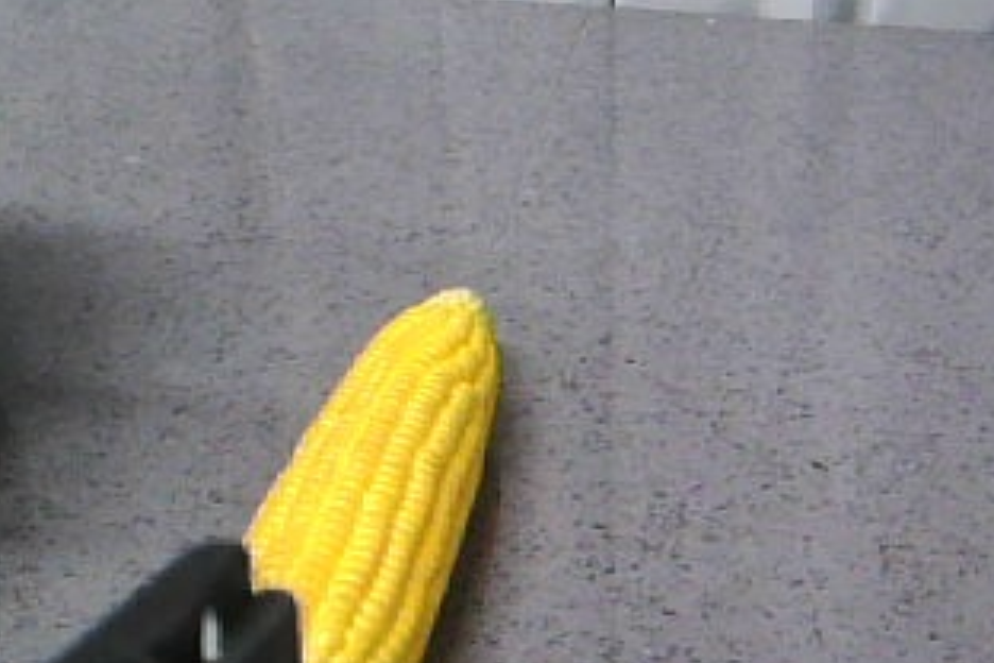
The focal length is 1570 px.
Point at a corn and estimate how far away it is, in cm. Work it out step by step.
Position in the image: (358, 527)
Endpoints: (271, 491), (458, 554)
Size in pixels = √((458 − 271)² + (554 − 491)²) = 197 px
Actual size ≈ 4.9 cm
Depth = focal length × actual size ÷ size in pixels = 1570 × 4.9 ÷ 197 = 39.1 cm
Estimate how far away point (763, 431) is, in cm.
49.0
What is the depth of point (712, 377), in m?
0.515
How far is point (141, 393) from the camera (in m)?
0.497
